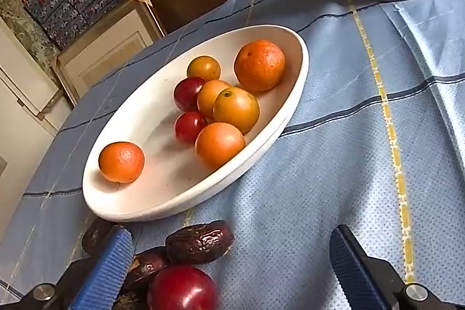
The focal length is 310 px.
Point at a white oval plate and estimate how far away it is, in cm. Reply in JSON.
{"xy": [172, 183], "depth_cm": 26.3}
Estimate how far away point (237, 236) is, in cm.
20.0
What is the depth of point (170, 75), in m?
0.392
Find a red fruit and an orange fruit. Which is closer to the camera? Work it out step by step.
Red fruit: at (183, 297), depth ~ 15.3 cm
Orange fruit: at (259, 67), depth ~ 25.7 cm
Compare the depths: 15.3 < 25.7
Closer: red fruit
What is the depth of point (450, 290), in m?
0.109
